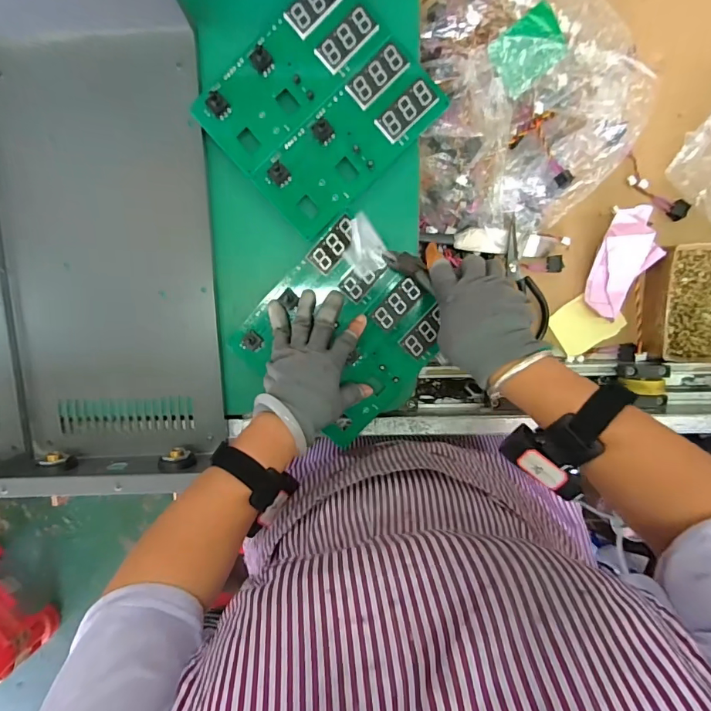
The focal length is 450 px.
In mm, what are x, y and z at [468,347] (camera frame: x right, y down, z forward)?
(96, -6, 387)

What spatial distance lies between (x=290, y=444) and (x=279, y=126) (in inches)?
12.44

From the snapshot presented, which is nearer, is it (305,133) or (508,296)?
(508,296)

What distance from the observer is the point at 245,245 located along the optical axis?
0.474 metres

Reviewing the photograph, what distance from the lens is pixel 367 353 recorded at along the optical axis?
0.484 m

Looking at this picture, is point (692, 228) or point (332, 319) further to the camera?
point (692, 228)

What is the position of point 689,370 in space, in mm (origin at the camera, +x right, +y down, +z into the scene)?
(408, 19, 570)

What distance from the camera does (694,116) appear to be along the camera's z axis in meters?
0.539

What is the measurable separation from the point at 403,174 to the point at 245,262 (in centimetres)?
18.7

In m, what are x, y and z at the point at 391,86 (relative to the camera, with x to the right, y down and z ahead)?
(0.033, -0.261, 0.452)

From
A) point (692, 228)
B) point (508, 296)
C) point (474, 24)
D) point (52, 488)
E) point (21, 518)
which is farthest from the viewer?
point (21, 518)

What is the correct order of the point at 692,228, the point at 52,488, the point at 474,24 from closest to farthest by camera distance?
the point at 52,488
the point at 474,24
the point at 692,228

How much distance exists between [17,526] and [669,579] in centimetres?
154.8

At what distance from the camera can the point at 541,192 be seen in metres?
0.528

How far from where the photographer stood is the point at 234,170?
0.456m

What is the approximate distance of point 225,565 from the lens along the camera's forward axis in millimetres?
343

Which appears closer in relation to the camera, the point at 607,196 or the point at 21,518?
the point at 607,196

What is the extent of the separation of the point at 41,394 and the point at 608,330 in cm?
68.2

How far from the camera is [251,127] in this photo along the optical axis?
0.454m

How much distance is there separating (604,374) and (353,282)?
1.117ft

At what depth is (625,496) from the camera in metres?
0.317

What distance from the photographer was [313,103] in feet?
1.498

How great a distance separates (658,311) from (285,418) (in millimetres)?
455
